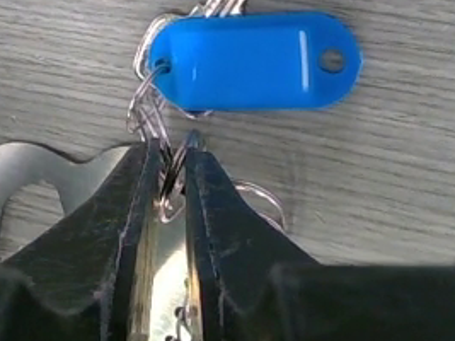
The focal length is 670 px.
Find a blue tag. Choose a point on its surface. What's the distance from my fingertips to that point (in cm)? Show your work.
Where the fingertips would meet: at (169, 167), depth: about 14.9 cm
Blue tag: at (264, 60), depth: about 14.5 cm
Ahead = object depth - fingertip depth = 14.5 - 14.9 = -0.4 cm
Right of the fingertips: about 2.1 cm
Down from the fingertips: about -2.4 cm
Total distance = sqrt(ahead^2 + right^2 + down^2) = sqrt((-0.4)^2 + 2.1^2 + (-2.4)^2) = 3.2 cm
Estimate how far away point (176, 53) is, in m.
0.151
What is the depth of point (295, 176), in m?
0.159
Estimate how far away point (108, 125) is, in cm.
17.3
